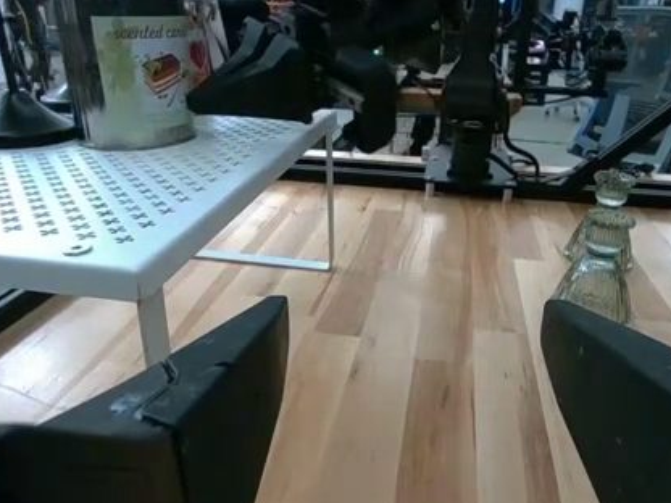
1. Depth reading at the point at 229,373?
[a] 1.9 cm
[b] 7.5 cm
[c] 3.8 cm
[b] 7.5 cm
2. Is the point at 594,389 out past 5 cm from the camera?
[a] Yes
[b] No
[a] Yes
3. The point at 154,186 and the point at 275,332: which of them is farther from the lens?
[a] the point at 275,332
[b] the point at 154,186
[b] the point at 154,186
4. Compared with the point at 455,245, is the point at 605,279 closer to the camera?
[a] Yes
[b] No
[a] Yes
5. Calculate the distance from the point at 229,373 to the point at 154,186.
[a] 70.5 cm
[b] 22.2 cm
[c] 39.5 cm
[b] 22.2 cm
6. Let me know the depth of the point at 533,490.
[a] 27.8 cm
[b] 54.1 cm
[a] 27.8 cm
